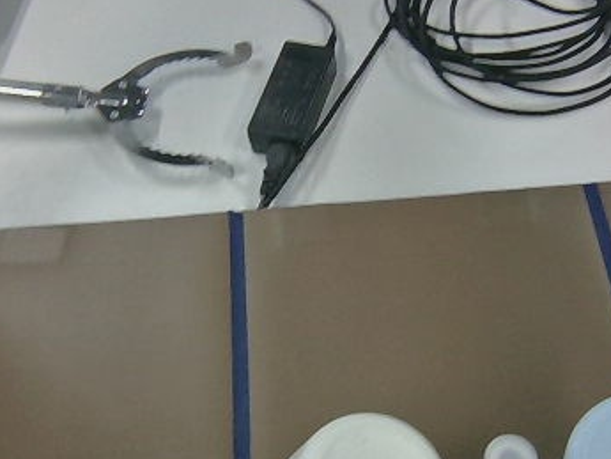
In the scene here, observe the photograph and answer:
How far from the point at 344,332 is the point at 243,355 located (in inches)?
2.48

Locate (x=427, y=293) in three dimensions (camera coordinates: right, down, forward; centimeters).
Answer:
(7.6, 4.0, 51.1)

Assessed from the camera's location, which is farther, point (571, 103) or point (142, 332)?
point (571, 103)

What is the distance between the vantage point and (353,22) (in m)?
0.77

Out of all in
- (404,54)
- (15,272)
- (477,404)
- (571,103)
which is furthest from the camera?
(404,54)

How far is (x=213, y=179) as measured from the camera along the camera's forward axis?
67.2 cm

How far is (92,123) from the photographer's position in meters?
0.72

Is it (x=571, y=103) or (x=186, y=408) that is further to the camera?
(x=571, y=103)

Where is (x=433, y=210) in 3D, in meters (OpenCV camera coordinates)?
(0.085, -0.013, 0.545)

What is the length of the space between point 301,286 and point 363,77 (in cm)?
26.8

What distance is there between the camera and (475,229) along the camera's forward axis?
53.3 centimetres

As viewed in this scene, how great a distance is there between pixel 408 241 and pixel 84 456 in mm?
237

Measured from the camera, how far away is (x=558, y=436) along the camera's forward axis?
450mm

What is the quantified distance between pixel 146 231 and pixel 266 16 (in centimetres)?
30.4

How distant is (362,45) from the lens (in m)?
0.75

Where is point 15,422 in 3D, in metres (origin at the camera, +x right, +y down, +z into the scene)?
(-0.172, 0.115, 0.491)

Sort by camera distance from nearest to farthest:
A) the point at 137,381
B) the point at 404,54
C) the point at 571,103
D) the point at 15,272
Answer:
the point at 137,381, the point at 15,272, the point at 571,103, the point at 404,54

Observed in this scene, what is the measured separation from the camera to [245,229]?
0.55 metres

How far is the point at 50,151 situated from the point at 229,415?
333 millimetres

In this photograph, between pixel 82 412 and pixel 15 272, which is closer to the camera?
pixel 82 412

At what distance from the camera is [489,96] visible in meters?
0.69

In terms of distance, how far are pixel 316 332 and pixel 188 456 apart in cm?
10.6

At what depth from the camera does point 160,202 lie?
2.182 feet
